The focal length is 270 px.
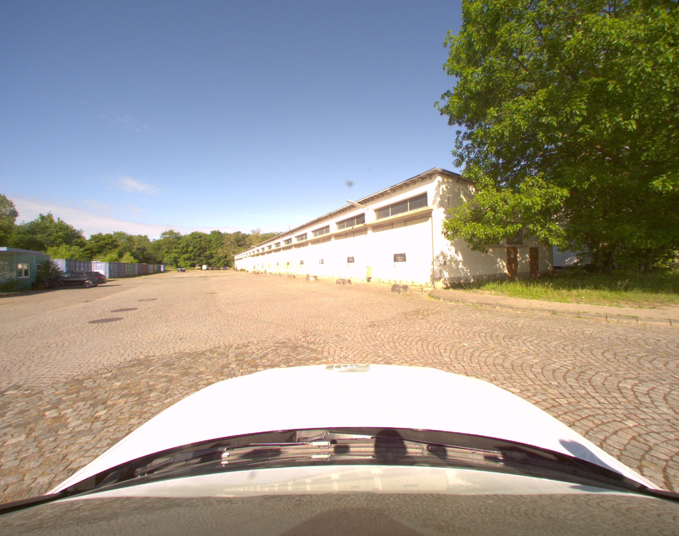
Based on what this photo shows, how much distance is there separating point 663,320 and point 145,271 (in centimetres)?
8630

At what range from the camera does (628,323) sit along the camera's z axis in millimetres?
6246

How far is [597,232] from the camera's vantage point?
28.5 ft

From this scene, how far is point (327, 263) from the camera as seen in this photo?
83.3 feet

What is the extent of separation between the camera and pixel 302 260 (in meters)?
32.1

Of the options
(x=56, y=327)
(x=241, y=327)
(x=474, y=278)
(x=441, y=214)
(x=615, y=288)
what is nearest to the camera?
(x=241, y=327)

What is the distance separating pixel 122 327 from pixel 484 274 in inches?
593

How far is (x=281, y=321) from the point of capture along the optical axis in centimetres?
760

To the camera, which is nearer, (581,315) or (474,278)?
(581,315)

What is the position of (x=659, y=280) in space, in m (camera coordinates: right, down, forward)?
(12.14, 0.47, 10.18)

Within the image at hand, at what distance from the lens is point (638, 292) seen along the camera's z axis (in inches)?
333

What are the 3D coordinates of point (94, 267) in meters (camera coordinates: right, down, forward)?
(-36.39, -0.10, 41.32)

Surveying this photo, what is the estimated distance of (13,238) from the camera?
5937 centimetres

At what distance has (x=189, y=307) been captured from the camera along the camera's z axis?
36.3 ft

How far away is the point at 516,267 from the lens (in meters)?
15.4

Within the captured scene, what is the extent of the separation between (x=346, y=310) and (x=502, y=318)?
176 inches

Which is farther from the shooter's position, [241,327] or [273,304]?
[273,304]

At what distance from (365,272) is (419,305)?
10165mm

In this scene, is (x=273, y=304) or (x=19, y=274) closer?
(x=273, y=304)

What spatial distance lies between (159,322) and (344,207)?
15.2 meters

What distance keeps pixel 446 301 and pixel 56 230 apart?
96.7 metres

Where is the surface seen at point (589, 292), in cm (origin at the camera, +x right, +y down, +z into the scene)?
(812, 78, 875)

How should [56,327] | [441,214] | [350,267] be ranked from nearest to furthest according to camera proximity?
[56,327], [441,214], [350,267]
